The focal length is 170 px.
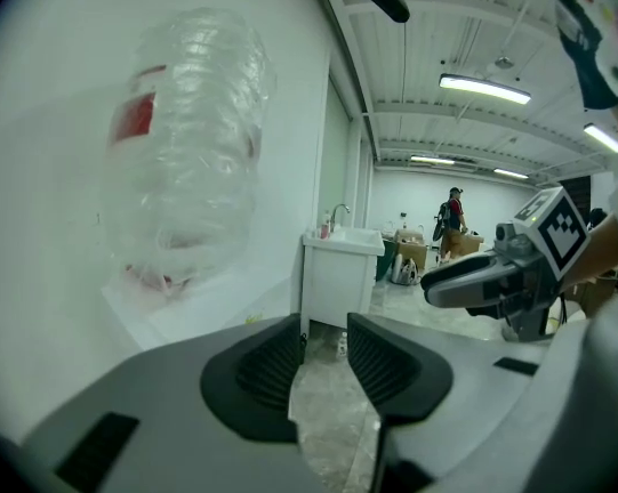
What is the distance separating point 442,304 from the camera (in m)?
0.145

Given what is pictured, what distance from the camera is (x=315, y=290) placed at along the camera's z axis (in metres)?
1.184

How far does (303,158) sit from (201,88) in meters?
0.903

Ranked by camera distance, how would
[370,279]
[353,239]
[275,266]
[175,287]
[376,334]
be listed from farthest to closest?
[353,239], [370,279], [275,266], [175,287], [376,334]

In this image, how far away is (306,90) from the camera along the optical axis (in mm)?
825

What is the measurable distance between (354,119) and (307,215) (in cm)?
244.3

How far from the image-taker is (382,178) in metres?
4.369

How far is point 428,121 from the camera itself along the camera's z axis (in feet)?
7.423

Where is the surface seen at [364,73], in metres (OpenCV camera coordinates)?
(0.634, -2.045, 1.386)

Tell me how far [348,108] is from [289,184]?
7.440ft

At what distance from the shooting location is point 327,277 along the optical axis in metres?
1.134

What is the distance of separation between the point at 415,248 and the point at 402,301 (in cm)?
137.1

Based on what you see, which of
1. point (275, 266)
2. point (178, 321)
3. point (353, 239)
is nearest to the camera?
point (178, 321)

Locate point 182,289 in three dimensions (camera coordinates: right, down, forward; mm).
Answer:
(-189, 67, 227)

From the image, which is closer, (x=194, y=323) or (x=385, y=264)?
(x=194, y=323)

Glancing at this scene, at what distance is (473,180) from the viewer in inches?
131.68

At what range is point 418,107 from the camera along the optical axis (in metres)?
1.910

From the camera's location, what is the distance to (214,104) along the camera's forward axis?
0.160 meters

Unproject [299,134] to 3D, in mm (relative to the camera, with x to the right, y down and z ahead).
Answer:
(-62, -651, 876)

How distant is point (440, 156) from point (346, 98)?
3218 millimetres

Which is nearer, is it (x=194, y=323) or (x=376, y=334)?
(x=376, y=334)

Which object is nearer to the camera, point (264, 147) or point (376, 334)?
point (376, 334)
